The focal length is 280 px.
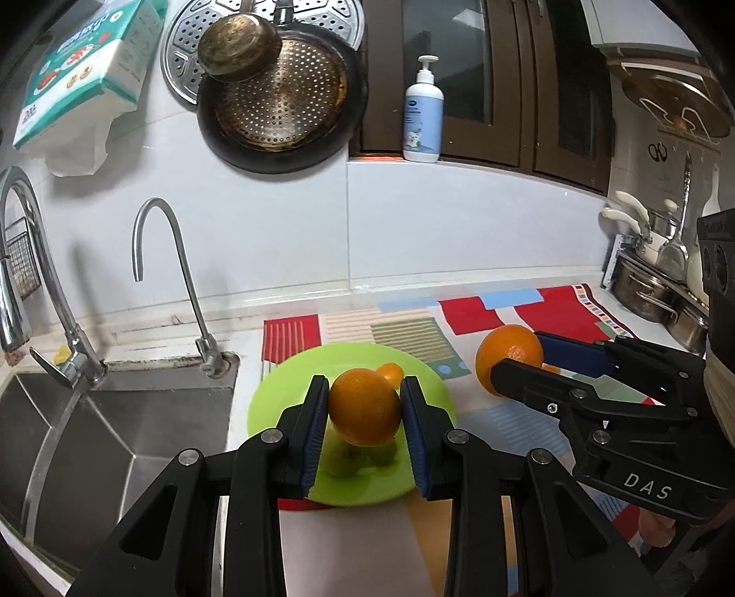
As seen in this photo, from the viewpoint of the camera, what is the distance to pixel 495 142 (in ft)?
1.449

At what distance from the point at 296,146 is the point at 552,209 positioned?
50.7cm

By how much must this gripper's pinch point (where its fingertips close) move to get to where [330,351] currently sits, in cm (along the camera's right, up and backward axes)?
(-4.4, -1.8, -23.9)

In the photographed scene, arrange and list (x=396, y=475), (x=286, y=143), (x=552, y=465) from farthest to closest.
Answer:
(x=286, y=143), (x=396, y=475), (x=552, y=465)

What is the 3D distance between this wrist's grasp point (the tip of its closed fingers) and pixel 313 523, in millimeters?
163

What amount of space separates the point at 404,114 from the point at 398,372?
0.388 m

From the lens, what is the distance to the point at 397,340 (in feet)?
1.359

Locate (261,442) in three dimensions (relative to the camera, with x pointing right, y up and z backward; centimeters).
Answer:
(-3.0, -3.9, -7.3)

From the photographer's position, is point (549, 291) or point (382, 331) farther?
point (549, 291)

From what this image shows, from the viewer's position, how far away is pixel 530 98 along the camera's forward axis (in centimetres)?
39.1

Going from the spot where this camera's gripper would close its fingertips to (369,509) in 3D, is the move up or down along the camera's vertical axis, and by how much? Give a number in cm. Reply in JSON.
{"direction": "down", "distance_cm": 13.8}

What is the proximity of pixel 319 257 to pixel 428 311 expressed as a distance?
0.657ft

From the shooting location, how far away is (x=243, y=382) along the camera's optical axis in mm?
342

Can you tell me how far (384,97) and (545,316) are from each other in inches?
19.33

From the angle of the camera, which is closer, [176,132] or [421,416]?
[421,416]

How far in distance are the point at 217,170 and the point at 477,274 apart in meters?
0.475

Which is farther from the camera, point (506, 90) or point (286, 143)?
point (506, 90)

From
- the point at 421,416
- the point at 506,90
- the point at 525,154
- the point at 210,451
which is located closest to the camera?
the point at 421,416

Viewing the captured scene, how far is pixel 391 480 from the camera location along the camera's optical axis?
21.8 centimetres

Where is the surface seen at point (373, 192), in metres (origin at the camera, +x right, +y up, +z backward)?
(0.014, 0.178, -0.392)

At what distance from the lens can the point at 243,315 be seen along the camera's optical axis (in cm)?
43.4

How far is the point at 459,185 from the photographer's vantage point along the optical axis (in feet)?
1.348

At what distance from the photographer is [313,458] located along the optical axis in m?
0.079

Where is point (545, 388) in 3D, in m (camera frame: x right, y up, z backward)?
(0.081, -0.034, -0.104)

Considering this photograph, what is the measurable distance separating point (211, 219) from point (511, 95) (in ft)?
1.993

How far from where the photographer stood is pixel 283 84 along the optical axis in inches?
9.71

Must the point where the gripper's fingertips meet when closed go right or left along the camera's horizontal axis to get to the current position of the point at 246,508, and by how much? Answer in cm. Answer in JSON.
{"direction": "left", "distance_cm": 2.7}
